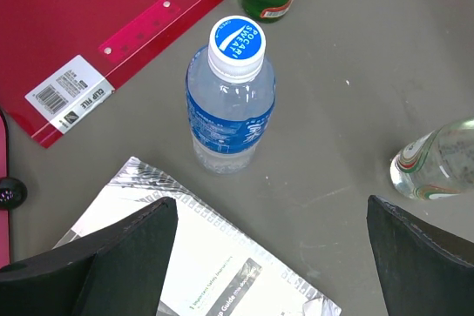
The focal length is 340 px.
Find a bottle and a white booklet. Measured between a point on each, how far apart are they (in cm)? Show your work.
Bottle: at (470, 155), depth ≈ 27.3 cm
White booklet: at (247, 304), depth ≈ 32.7 cm
Difference in the image plane ≈ 23.2 cm
Depth difference = 32.7 - 27.3 = 5.4 cm
Total distance = sqrt(difference in the image plane^2 + depth difference^2) = sqrt(23.2^2 + 5.4^2) = 23.8 cm
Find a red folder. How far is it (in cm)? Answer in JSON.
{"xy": [77, 21], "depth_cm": 37.4}
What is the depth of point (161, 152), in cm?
36.3
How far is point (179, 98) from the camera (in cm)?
38.0
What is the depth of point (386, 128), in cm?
40.6
